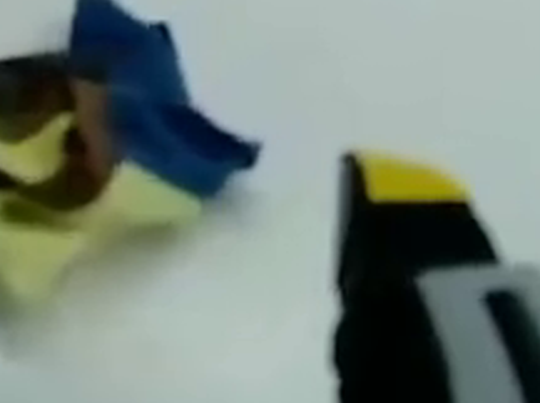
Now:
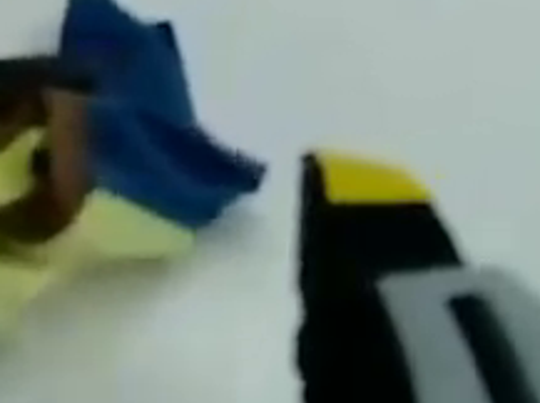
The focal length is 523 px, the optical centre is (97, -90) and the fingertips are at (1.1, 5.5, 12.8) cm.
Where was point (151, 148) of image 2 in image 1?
[163, 129]
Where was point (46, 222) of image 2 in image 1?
[81, 192]
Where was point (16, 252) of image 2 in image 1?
[51, 220]
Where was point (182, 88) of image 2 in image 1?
[180, 80]
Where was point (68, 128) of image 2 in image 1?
[93, 112]
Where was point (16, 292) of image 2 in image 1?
[51, 256]
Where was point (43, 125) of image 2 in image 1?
[71, 110]
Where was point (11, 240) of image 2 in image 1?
[48, 209]
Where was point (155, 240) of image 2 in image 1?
[171, 207]
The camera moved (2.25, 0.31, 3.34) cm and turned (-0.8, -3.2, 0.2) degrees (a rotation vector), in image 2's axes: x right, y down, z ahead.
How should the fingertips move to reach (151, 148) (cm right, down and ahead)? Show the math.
Same point in image 1: (163, 129)
Lens distortion: significant, but it mostly cancels in the depth
With the camera's turn undone = (163, 129) rotated by (0.8, 3.2, -0.2) degrees = (193, 122)
Shift in x = 193 − 151 = 42 px
Pixels from centre = 193 − 97 = 96 px
Depth = (focal length × move right − pixels from centre × move ahead) ÷ shift = (523 × 2.25 − 96 × 3.34) ÷ 42 = (1176.75 − 320.64) ÷ 42 = 856.11 ÷ 42 = 20.4 cm
Right of the camera ≈ 2.3 cm
Down from the camera ≈ 10.1 cm
Offset = (right, down, depth) − fingertips = (2.3, 10.1, 20.4) − (1.1, 5.5, 12.8) = (1.2, 4.6, 7.6) cm
Between the fingers? no
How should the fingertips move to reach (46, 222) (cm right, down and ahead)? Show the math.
Same point in image 1: (81, 192)
Lens distortion: too large to triangulate
Depth ≈ 16.1 cm
Right of the camera ≈ -1.8 cm
Down from the camera ≈ 11.1 cm
Offset = (right, down, depth) − fingertips = (-1.8, 11.1, 16.1) − (1.1, 5.5, 12.8) = (-2.9, 5.6, 3.3) cm
Between the fingers? no
